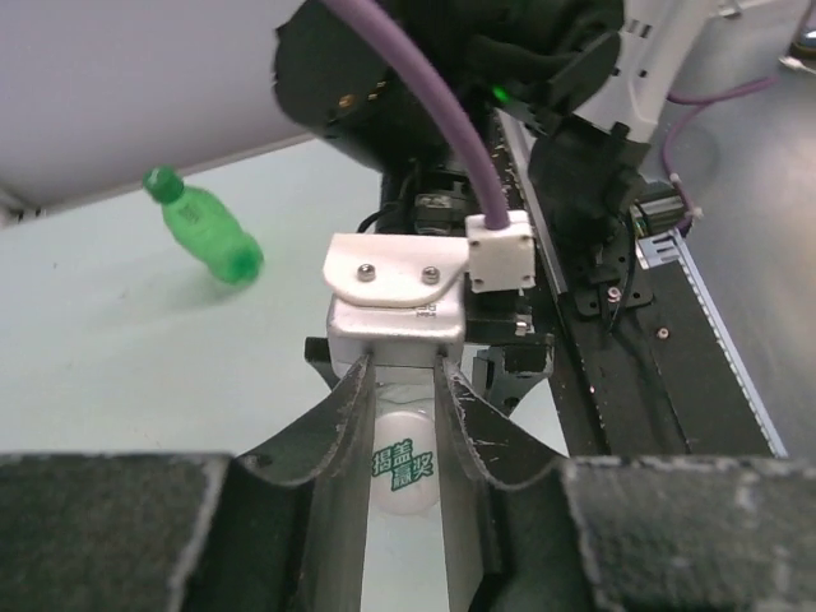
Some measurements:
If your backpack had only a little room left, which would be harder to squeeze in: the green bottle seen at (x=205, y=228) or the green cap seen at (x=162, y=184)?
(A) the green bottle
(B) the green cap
A
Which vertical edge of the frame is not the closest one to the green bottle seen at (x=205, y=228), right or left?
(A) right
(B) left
A
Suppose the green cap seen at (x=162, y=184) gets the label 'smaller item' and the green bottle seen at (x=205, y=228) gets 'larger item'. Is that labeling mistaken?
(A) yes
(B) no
B
